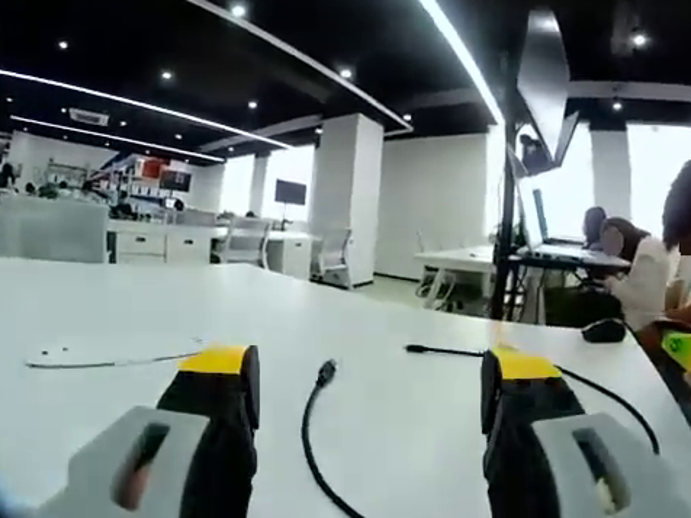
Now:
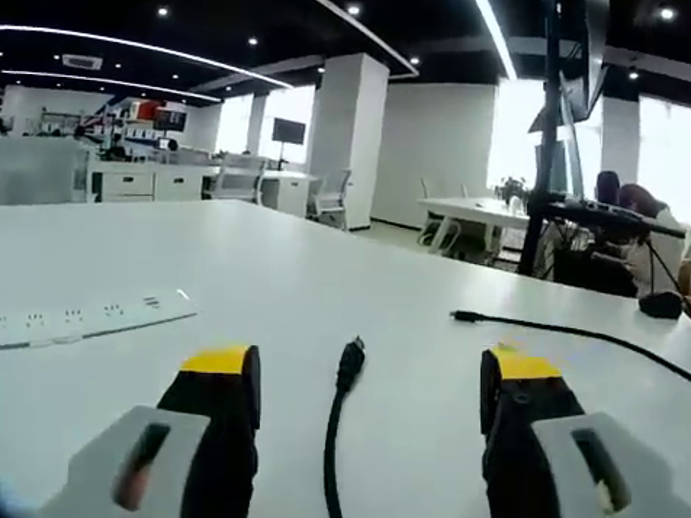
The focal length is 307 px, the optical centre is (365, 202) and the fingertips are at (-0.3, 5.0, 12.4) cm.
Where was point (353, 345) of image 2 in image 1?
[328, 363]
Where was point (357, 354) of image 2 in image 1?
[331, 370]
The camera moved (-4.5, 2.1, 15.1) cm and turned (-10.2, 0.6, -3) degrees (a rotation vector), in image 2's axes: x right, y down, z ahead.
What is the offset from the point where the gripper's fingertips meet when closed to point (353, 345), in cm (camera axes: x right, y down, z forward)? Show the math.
In image 1: (328, 363)
Lens distortion: too large to triangulate
Estimated depth ~ 20.6 cm
Right of the camera ~ -0.9 cm
Down from the camera ~ 10.4 cm
From the fingertips = (right, down, depth) - fingertips = (-0.9, 10.4, 20.6) - (-0.3, 5.0, 12.4) = (-0.6, 5.4, 8.2) cm
Would the fingertips close on that exact spot? no
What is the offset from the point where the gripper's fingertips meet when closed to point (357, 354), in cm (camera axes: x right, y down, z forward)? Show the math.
In image 1: (331, 370)
Lens distortion: too large to triangulate
Estimated depth ~ 19.9 cm
Right of the camera ~ -0.6 cm
Down from the camera ~ 10.8 cm
From the fingertips = (right, down, depth) - fingertips = (-0.6, 10.8, 19.9) - (-0.3, 5.0, 12.4) = (-0.3, 5.8, 7.5) cm
Would the fingertips close on that exact spot? no
